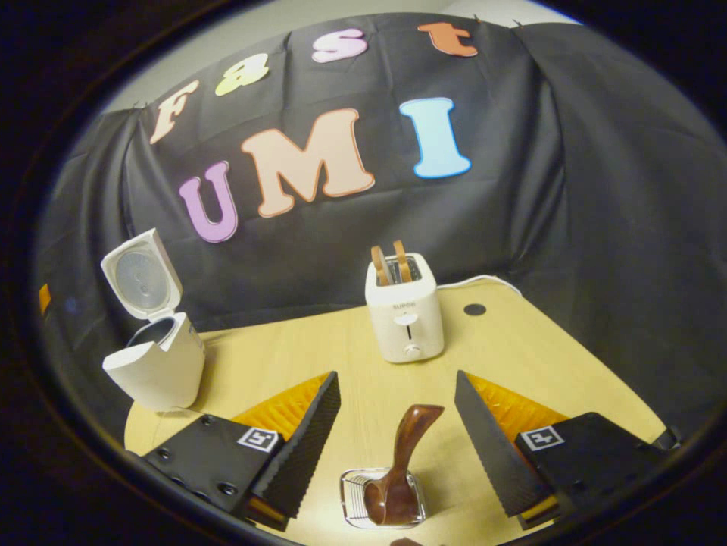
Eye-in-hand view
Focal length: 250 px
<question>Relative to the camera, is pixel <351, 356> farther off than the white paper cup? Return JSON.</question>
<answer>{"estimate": null}</answer>
<question>Pixel <547, 135> — depth (metres)? Return JSON.</question>
<answer>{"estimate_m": 0.470}</answer>
